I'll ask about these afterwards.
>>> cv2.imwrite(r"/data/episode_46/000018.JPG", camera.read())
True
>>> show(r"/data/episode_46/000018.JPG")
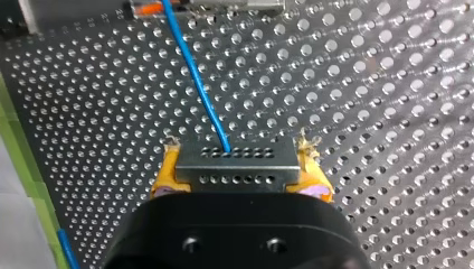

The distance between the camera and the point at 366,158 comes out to 11.4 inches.
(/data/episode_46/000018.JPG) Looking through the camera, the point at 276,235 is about 2.9 inches away.
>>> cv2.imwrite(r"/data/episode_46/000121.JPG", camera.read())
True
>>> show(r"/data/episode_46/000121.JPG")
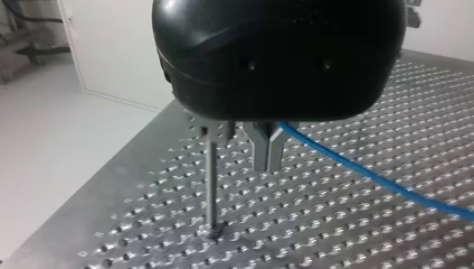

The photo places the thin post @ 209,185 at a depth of 10.0 inches.
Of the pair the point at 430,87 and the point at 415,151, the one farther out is the point at 430,87.
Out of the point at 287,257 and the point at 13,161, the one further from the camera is the point at 13,161.
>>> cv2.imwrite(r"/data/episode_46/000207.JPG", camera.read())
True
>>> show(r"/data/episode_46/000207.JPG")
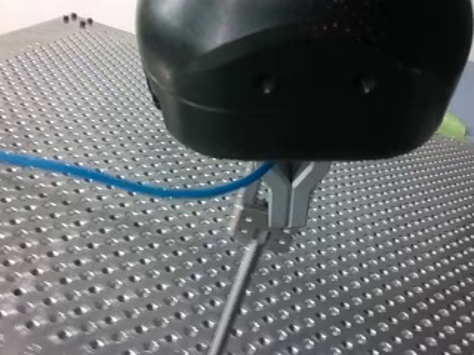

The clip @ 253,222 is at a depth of 8.3 inches.
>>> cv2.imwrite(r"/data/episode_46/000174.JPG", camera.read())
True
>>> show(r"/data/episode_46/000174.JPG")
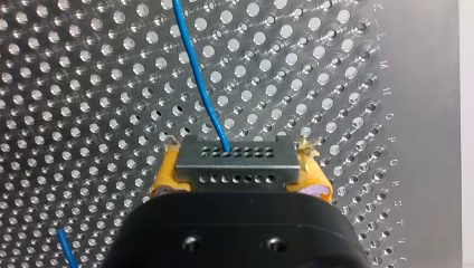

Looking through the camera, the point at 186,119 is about 11.1 inches away.
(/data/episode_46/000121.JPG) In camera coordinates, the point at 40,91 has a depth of 68.0 inches.
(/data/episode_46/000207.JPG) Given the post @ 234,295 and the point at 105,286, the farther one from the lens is the point at 105,286.
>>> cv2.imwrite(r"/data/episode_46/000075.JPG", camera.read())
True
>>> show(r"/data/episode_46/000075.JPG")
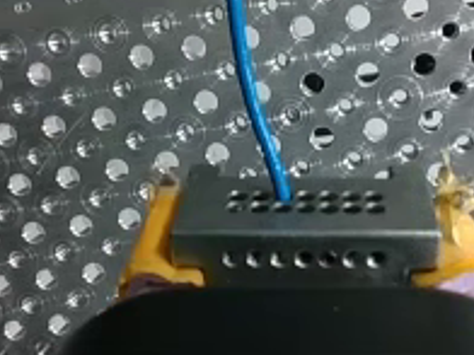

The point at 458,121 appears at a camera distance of 9.9 inches.
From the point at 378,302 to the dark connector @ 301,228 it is 1.2 inches.
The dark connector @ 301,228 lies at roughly 4.5 inches from the camera.
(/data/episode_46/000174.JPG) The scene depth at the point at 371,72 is 9.6 inches.
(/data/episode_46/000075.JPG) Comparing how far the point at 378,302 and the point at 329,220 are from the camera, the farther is the point at 329,220.
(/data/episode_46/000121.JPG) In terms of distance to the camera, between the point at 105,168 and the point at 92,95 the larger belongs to the point at 92,95.
